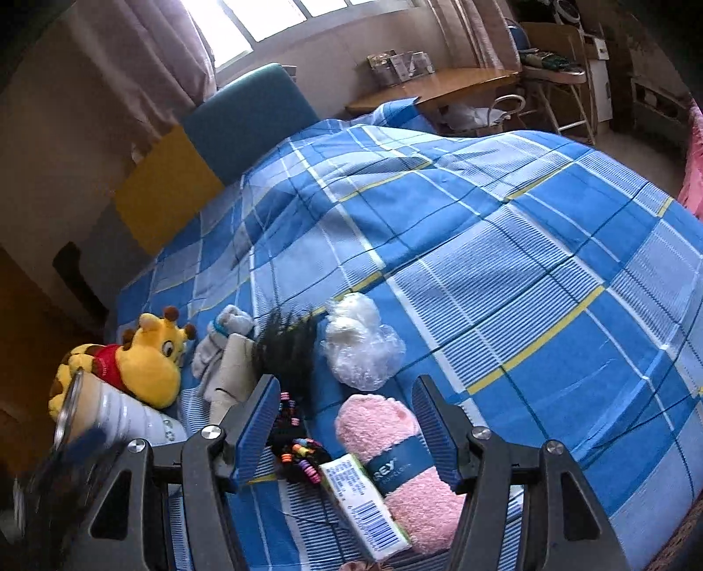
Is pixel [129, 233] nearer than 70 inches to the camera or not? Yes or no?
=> yes
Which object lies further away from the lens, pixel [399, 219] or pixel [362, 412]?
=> pixel [399, 219]
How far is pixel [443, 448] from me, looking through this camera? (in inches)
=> ~3.0 inches
